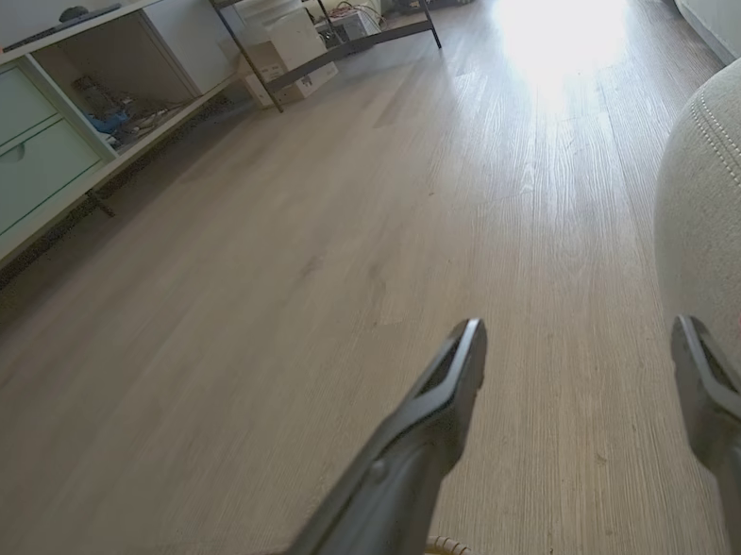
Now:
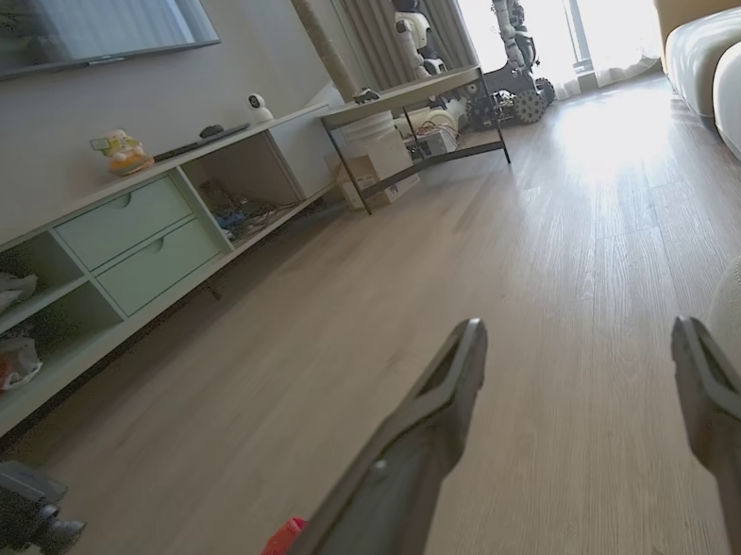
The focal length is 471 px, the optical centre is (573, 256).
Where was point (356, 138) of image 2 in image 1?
[257, 22]
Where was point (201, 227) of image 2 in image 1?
[71, 129]
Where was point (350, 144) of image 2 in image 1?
[249, 29]
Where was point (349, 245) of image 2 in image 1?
[259, 147]
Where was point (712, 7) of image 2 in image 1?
out of view
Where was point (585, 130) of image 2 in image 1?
[526, 9]
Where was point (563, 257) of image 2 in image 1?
[499, 146]
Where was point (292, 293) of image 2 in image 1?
[194, 201]
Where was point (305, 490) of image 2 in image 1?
[210, 412]
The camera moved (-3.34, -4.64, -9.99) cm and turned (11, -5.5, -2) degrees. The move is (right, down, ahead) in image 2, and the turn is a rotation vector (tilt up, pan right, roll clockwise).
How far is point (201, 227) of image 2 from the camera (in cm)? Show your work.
Same point in image 1: (71, 129)
Lens distortion: too large to triangulate
Depth: about 155.9 cm
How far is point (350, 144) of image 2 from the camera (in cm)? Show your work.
Same point in image 1: (249, 29)
Lens distortion: too large to triangulate
Depth: about 210.8 cm
